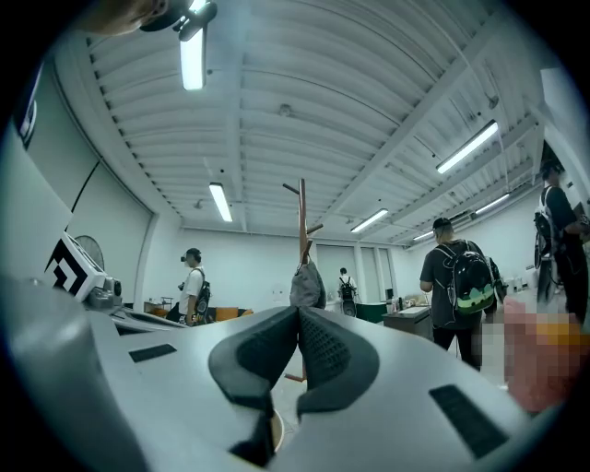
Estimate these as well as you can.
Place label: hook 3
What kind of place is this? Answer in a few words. A large, white indoor workspace
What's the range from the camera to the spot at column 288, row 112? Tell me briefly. Roughly 140 centimeters from the viewpoint.
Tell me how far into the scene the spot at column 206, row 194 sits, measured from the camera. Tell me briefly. Depth: 296 centimeters.
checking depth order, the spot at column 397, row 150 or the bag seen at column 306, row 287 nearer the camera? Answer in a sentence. The bag seen at column 306, row 287 is closer.
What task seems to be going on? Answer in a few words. Possibly handling a grey item on a wooden stand
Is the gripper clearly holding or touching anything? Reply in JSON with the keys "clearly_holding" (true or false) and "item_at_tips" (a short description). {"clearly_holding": false, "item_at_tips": "a grey item that looks like fabric, by a wooden stand"}
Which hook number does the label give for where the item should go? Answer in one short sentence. The item should go on hook 3.
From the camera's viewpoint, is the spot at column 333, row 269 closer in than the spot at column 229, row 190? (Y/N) N
